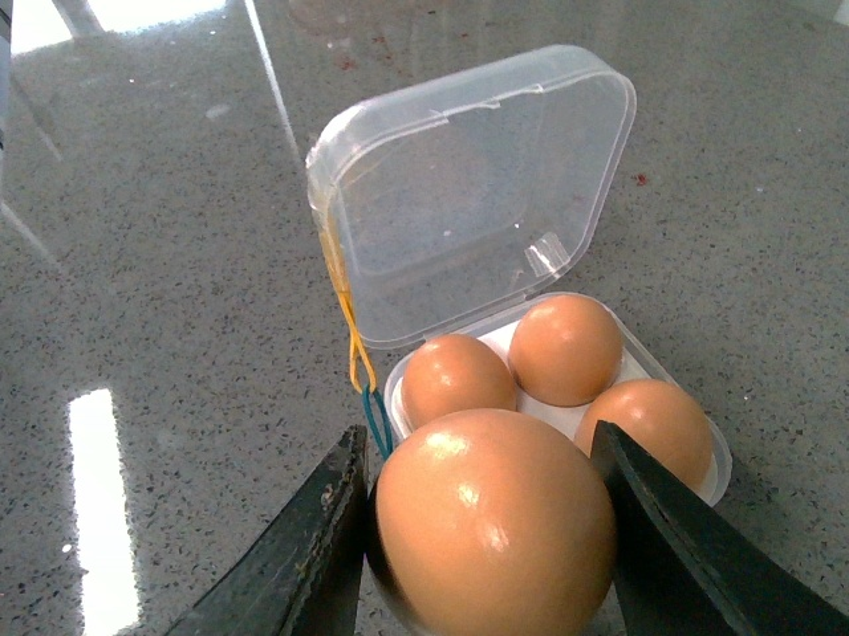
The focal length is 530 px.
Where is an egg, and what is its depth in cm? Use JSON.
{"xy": [496, 542], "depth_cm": 7.3}
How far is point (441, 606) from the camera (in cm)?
7.4
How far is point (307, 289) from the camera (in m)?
0.293
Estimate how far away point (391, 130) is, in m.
0.132
